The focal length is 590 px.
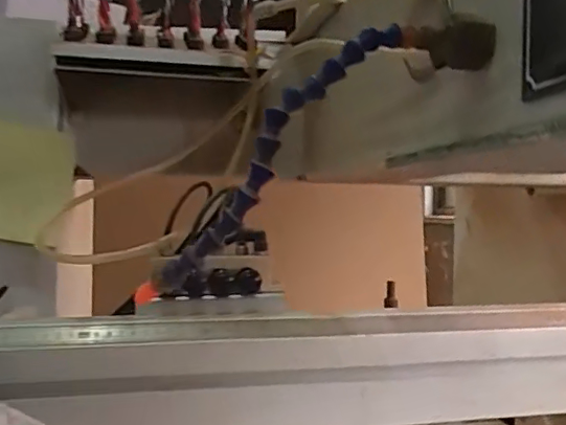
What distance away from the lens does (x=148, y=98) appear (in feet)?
2.363

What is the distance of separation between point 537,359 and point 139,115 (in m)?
0.546

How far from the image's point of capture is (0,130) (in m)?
0.791

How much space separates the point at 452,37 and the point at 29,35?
0.543 metres

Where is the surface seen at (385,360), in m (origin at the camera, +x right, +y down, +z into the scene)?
(0.094, 0.135, 0.538)

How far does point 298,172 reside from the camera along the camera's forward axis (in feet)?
2.708

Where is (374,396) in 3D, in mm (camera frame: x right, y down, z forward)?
(83, 167, 535)

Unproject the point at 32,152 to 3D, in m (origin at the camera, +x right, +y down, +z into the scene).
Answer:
(-0.343, -0.082, 0.807)

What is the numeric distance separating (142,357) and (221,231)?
20.1 cm

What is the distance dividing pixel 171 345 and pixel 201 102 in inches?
13.19

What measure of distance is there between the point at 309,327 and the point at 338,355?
0.037m

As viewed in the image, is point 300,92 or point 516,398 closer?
point 300,92

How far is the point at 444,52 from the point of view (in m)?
0.385

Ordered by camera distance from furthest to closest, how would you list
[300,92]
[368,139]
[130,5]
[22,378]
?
[130,5] > [368,139] > [22,378] > [300,92]

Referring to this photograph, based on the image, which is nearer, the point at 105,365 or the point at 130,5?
the point at 105,365

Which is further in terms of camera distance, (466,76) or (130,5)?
(130,5)

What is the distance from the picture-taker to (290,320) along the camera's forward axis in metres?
0.530

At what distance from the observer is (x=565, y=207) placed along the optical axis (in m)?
1.003

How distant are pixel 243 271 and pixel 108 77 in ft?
0.979

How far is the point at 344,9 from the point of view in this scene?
0.685 m

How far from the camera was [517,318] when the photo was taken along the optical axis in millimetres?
570

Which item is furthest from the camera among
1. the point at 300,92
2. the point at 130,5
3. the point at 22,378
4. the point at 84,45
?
the point at 130,5

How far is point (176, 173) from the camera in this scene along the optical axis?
80.7cm
